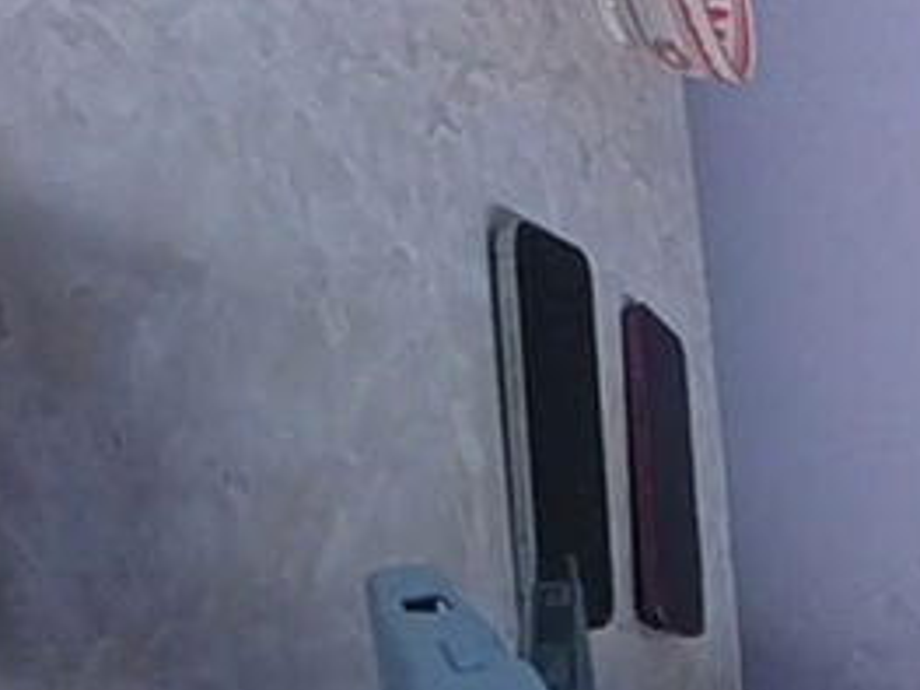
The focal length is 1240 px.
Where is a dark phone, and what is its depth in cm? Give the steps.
Position in the image: (662, 453)
Edge pixels: (651, 312), (671, 633)
Size in the image = sqrt((671 - 651)^2 + (633 - 312)^2) = 322 px
Real size ≈ 15.0 cm
Distance from the camera = focal length * real size / size in the image = 1240 * 15.0 / 322 = 57.8 cm
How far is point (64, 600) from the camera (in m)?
0.229
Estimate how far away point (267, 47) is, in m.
0.307
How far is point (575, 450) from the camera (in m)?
0.457
